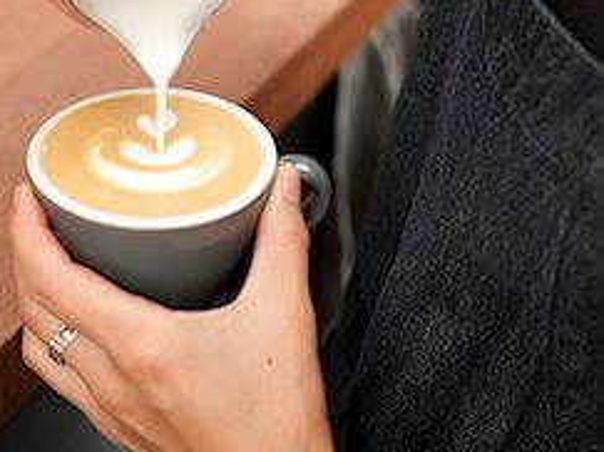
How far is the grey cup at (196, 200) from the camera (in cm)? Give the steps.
Edge pixels: (30, 183), (330, 183)
Physical size ~ 13.2 cm
Apparent size = 330 - 30 = 300 px
Focal length ~ 1620 px
Depth = focal length * physical size / apparent size = 1620 * 13.2 / 300 = 71.3 cm
